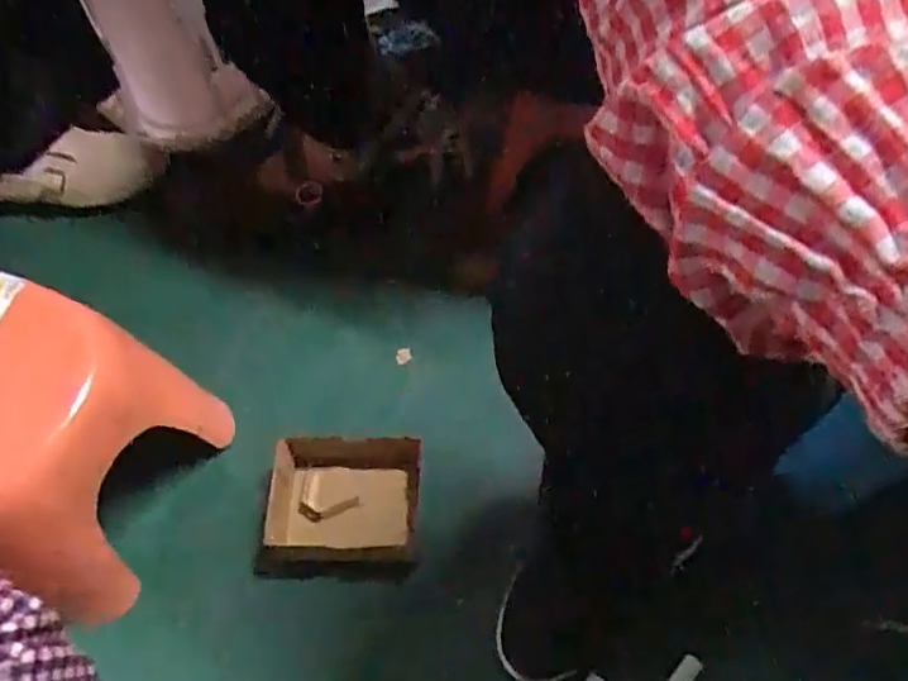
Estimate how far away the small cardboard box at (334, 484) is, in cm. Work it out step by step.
Edge pixels: (267, 499), (418, 499)
Actual size ≈ 14.0 cm
Apparent size = 418 − 267 = 151 px
Focal length ≈ 750 px
Distance from the camera = focal length × actual size / apparent size = 750 × 14.0 / 151 = 69.5 cm
